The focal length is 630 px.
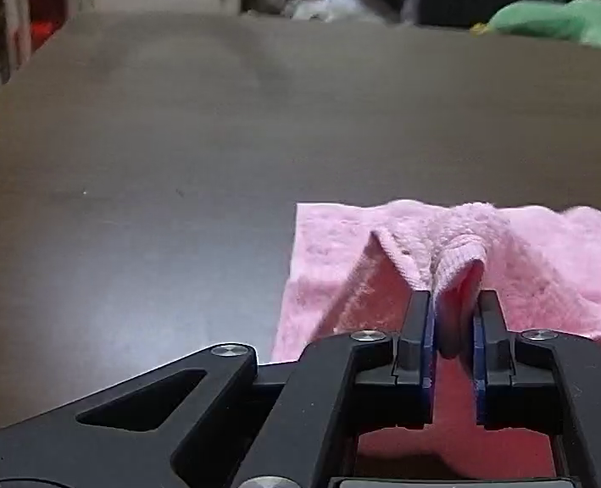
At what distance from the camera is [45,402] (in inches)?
10.19

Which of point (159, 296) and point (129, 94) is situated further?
point (129, 94)

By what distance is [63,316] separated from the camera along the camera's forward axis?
300 millimetres

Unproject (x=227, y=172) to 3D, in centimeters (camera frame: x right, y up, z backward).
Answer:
(-4.8, 4.5, -41.1)

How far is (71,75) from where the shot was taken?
527 millimetres

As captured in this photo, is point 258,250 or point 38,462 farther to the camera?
point 258,250

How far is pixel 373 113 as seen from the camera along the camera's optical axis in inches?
19.31

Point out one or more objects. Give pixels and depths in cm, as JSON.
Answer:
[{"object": "dark wooden table", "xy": [272, 159], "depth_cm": 42.6}]

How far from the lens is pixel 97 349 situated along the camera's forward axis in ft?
0.937

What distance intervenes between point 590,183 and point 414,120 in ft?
0.479

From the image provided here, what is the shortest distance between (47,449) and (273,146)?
381mm

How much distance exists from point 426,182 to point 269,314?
160mm

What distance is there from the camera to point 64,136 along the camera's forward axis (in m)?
0.442

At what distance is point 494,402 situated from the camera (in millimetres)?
95

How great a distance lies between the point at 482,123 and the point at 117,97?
30.0cm

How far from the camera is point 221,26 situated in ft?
2.106

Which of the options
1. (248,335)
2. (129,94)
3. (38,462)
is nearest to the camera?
(38,462)

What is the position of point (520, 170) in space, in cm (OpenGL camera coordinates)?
(15.5, 5.1, -42.5)
